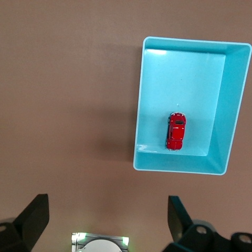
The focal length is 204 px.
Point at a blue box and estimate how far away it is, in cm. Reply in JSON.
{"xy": [235, 105], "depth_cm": 48.9}
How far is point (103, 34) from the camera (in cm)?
53.8
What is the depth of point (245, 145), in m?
0.61
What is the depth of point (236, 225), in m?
0.68
